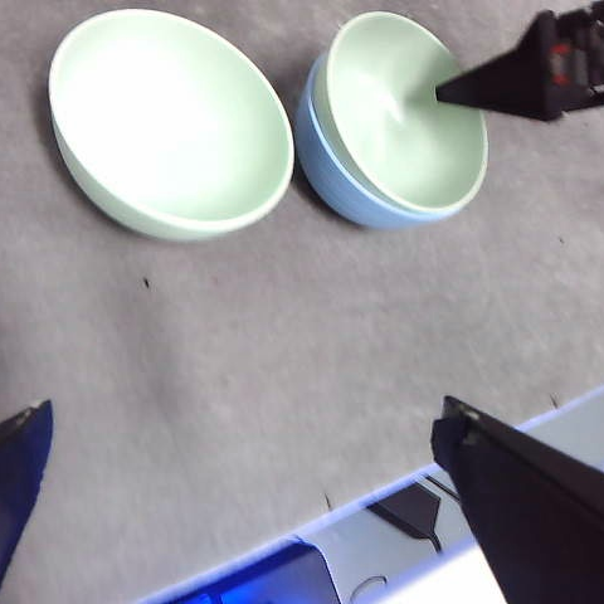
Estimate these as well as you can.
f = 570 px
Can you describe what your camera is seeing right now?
Two pale green bowls and a blue one sit on a grey surface, with one of the green bowls nested inside the blue one. A dark pointed object reaches into the nested bowl from the right, and dark gripper-like parts show at the left and right edges. Along the bottom there is a bright strip with a vivid blue glowing area, which may be a screen.
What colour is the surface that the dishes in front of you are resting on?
It is grey.
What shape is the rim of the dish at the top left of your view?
Its rim is round, looking like an oval from this angle.
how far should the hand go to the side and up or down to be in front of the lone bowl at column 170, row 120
left by 49 millimeters, up by 53 millimeters
